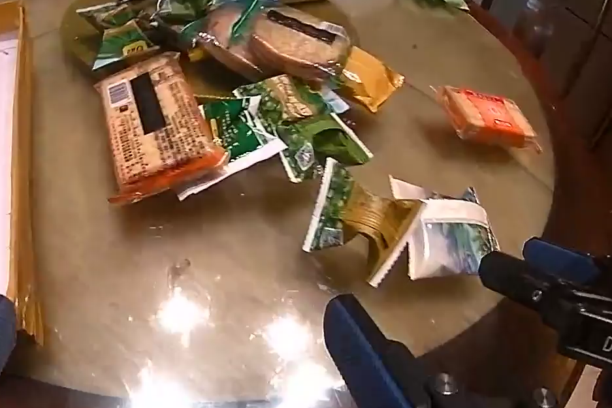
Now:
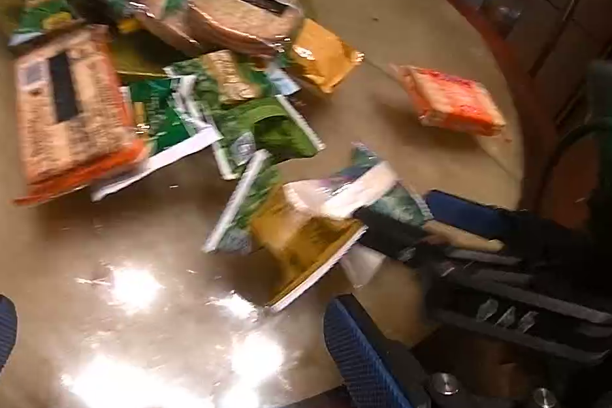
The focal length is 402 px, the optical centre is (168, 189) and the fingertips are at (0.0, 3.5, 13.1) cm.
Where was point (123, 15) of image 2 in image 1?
[192, 45]
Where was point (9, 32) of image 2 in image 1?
[86, 58]
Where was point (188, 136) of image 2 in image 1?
[258, 146]
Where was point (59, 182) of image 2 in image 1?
[150, 183]
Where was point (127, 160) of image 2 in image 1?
[209, 164]
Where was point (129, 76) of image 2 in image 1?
[201, 98]
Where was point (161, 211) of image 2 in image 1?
[231, 215]
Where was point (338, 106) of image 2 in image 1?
[383, 124]
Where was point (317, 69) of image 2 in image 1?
[364, 90]
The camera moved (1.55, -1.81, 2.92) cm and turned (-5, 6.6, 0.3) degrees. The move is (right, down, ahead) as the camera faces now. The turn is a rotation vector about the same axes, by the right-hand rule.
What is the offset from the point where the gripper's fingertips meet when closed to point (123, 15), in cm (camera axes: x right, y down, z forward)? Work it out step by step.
In image 1: (192, 45)
Lens distortion: too large to triangulate
Depth: about 27.7 cm
Right of the camera: about -3.3 cm
Down from the camera: about -12.9 cm
Offset = (right, down, depth) - fingertips = (-3.3, -12.9, 27.7) - (0.0, 3.5, 13.1) = (-3.3, -16.4, 14.6) cm
Would the fingertips close on that exact spot? no
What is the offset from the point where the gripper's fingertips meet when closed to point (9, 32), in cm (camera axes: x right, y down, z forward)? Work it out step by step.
In image 1: (86, 58)
Lens distortion: too large to triangulate
Depth: about 29.0 cm
Right of the camera: about -12.9 cm
Down from the camera: about -12.7 cm
Offset = (right, down, depth) - fingertips = (-12.9, -12.7, 29.0) - (0.0, 3.5, 13.1) = (-12.9, -16.2, 15.9) cm
Would the fingertips close on that exact spot? no
